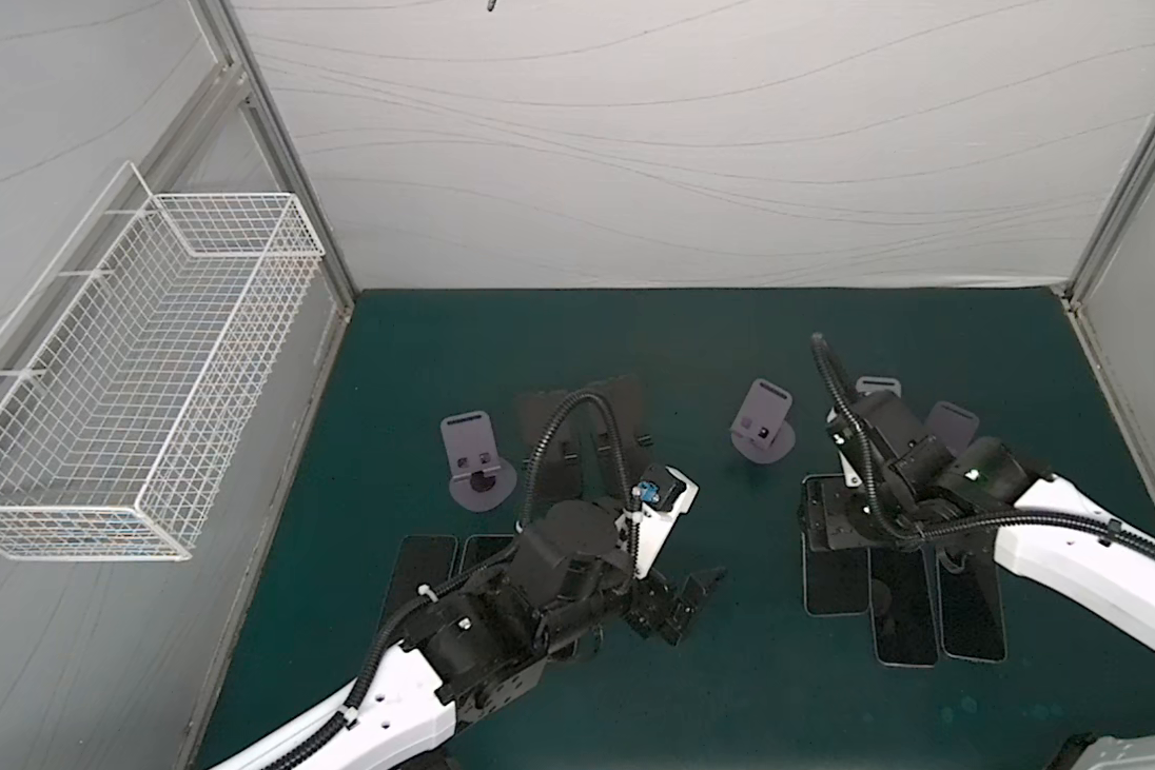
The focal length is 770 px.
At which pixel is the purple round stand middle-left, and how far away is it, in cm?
(478, 473), 96.9 cm
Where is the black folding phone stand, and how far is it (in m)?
(546, 419), 0.957 m
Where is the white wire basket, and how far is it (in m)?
(114, 411), 0.698 m
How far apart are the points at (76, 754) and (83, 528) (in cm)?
30.6
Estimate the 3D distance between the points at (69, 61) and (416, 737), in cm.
69.6
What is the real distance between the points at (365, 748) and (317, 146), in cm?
84.4
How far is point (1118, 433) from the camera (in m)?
1.09
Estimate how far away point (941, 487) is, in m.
0.56
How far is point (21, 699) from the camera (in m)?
0.64
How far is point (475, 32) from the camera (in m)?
0.94
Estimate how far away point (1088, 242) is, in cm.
121.4
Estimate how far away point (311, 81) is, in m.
0.98
